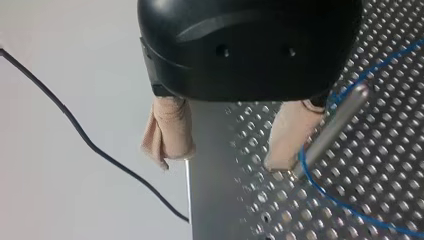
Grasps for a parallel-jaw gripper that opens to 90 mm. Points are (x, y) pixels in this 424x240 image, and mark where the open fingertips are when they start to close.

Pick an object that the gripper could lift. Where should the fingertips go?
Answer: [[345, 139], [369, 111]]

